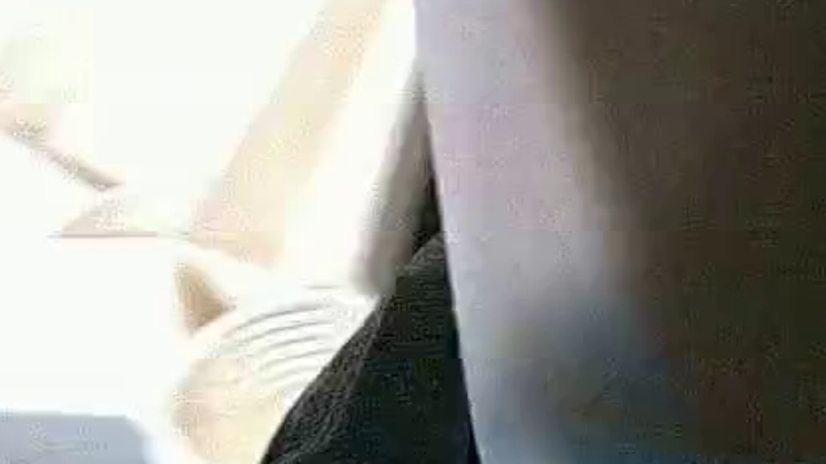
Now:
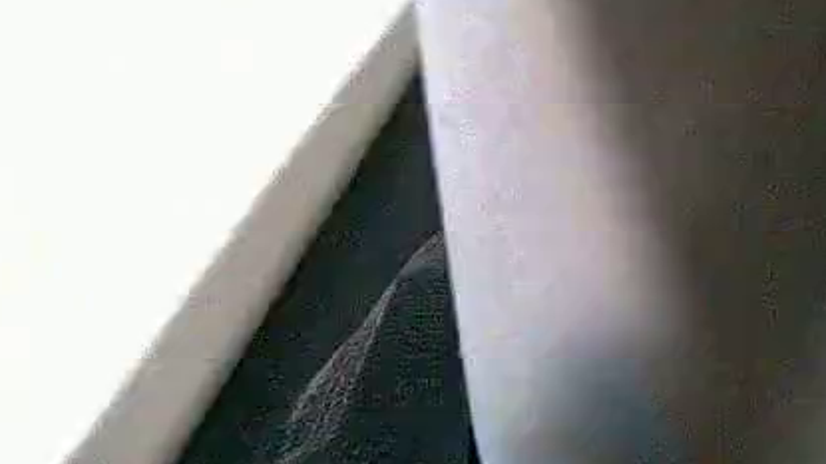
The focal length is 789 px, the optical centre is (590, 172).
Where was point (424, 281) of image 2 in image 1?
on the gripper
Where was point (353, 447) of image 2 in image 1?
on the gripper
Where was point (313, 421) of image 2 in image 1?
on the gripper
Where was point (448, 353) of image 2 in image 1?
on the gripper
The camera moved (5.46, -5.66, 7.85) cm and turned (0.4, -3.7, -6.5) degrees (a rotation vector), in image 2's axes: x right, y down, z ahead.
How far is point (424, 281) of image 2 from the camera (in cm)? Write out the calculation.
Match in image 1: it moves with the camera, so can't triangulate
Depth ~ 8.8 cm
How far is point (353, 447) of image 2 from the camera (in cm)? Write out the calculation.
Match in image 1: it moves with the camera, so can't triangulate
Depth ~ 6.7 cm
